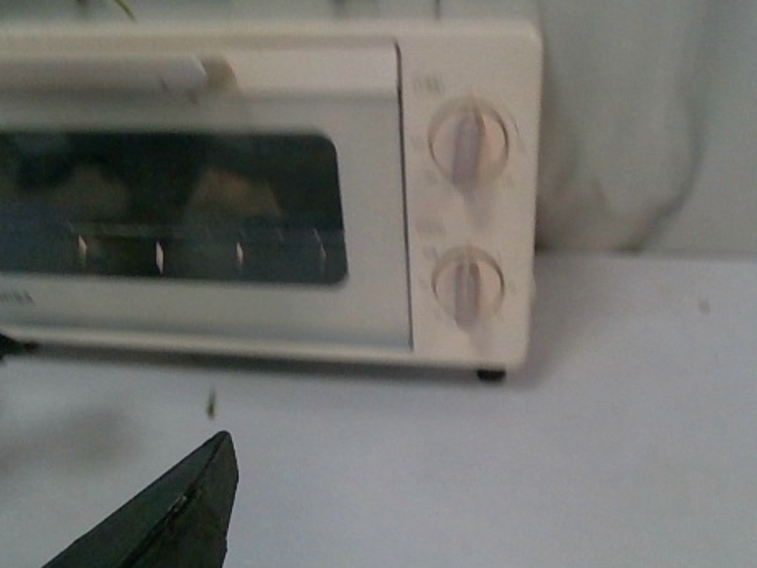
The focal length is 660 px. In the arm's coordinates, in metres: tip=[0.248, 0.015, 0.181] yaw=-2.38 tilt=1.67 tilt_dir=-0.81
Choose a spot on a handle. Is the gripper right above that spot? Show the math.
Handle: pixel (68, 68)
Going straight down, the gripper lands: below the picture
Gap right in the picture ≈ -0.179 m
Gap up in the picture ≈ 0.238 m
Picture right, in the arm's axes = (cos(yaw), sin(yaw)) = (cos(-2.38), sin(-2.38)) = (-0.724, -0.690)
Picture up, in the arm's axes = (-sin(yaw), cos(yaw)) = (0.690, -0.724)
Move = gap right × picture right + gap up × picture up = -0.179 × (-0.724, -0.690) + 0.238 × (0.690, -0.724) = (0.294, -0.049) m
Target = tip + move = (0.248, 0.015) + (0.294, -0.049) = (0.542, -0.034) m
Length of the move = √(0.294² + (-0.049)²) = 0.298 m
Lined up (within 0.02 m)? 0.298 ≥ 0.02, so no
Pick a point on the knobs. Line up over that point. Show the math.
Knobs: pixel (471, 145)
Going straight down, the gripper lands: below the picture
Gap right in the picture ≈ 0.008 m
Gap up in the picture ≈ 0.218 m
Picture right, in the arm's axes = (cos(yaw), sin(yaw)) = (cos(-2.38), sin(-2.38)) = (-0.724, -0.690)
Picture up, in the arm's axes = (-sin(yaw), cos(yaw)) = (0.690, -0.724)
Move = gap right × picture right + gap up × picture up = 0.008 × (-0.724, -0.690) + 0.218 × (0.690, -0.724) = (0.145, -0.163) m
Target = tip + move = (0.248, 0.015) + (0.145, -0.163) = (0.393, -0.148) m
Length of the move = √(0.145² + (-0.163)²) = 0.218 m
Lined up already (within 0.02 m)? 0.218 ≥ 0.02, so no
